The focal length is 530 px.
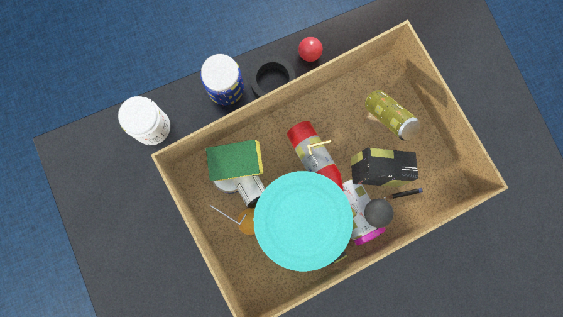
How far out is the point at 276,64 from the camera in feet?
4.065

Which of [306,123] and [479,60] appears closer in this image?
[306,123]

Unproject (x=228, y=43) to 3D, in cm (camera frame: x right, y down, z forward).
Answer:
(-20.2, -43.5, 201.8)

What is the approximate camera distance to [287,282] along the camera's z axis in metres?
1.202

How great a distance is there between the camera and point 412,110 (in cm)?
125.6

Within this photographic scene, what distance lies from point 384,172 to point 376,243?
0.199 metres

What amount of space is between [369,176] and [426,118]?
0.256m

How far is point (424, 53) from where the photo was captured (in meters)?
1.105

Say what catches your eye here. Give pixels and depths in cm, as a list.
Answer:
- ball [310, 49]: 122.1 cm
- plate [303, 221]: 110.6 cm
- pen [404, 194]: 121.8 cm
- box [384, 167]: 110.5 cm

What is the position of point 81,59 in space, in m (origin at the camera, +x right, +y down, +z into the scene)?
(-0.754, -0.374, 2.009)

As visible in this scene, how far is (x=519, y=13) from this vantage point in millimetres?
2036

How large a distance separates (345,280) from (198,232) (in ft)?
1.162

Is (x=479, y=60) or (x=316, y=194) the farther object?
(x=479, y=60)

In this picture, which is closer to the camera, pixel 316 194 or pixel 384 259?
pixel 316 194

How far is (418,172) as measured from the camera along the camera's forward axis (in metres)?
1.236

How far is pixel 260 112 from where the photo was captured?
118.9 centimetres

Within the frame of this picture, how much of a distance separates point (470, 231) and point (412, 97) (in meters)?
0.338

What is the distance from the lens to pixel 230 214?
4.011 feet
